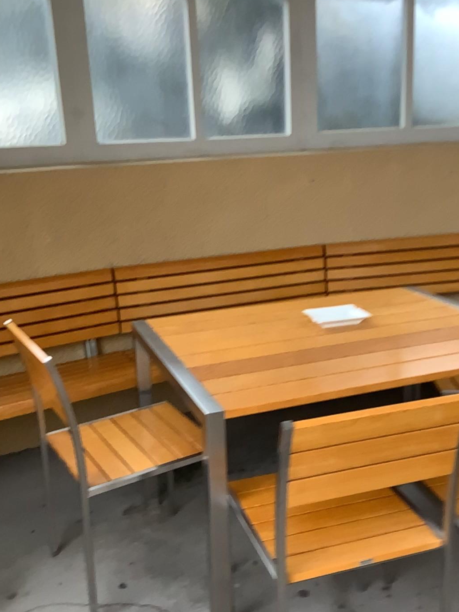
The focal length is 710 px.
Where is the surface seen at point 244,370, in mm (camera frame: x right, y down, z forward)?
(41, 180, 1972)

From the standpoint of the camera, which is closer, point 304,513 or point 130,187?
point 304,513

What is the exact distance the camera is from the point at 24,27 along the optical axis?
304cm

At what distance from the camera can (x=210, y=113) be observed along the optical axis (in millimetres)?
3476

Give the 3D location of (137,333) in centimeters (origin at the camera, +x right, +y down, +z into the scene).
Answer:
(-29, 9, 227)

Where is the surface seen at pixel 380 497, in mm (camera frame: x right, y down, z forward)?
(398, 503, 1845)

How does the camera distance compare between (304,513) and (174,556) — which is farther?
(174,556)

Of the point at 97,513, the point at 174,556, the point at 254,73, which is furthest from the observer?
the point at 254,73

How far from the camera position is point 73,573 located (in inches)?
90.3

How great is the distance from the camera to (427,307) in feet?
8.36

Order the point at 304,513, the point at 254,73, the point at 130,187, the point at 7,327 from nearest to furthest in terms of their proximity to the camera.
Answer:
the point at 304,513 → the point at 7,327 → the point at 130,187 → the point at 254,73

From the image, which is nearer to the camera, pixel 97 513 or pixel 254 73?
pixel 97 513

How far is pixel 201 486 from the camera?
114 inches

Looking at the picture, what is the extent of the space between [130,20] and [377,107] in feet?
4.32

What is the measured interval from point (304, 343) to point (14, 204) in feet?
4.88

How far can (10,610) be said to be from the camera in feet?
7.05

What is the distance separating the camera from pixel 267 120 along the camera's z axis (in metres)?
3.58

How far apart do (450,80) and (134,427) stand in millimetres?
2555

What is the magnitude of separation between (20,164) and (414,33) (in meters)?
2.08

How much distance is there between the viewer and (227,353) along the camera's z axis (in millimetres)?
2105

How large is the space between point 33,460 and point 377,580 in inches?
63.3

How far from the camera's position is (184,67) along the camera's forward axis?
11.0ft

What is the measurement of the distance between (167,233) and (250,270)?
0.44 m
